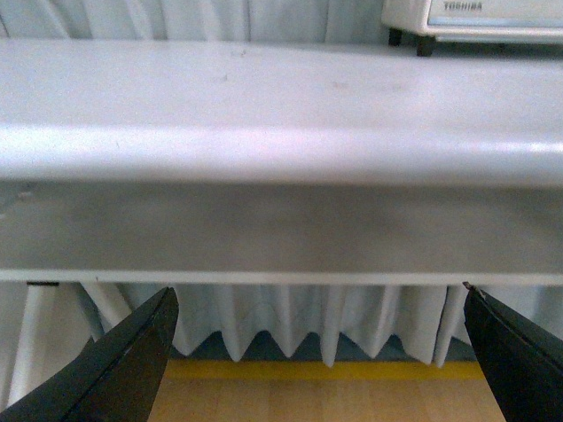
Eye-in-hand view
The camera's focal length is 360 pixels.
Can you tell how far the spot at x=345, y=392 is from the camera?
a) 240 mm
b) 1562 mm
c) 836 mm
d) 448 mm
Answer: c
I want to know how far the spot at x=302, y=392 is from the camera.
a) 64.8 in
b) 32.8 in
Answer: b
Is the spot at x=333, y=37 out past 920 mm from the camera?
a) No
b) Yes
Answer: a
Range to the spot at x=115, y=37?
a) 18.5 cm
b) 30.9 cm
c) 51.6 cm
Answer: c
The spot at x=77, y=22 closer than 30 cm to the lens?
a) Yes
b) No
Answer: b
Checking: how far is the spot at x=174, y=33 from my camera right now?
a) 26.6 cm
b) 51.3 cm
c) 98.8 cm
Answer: b
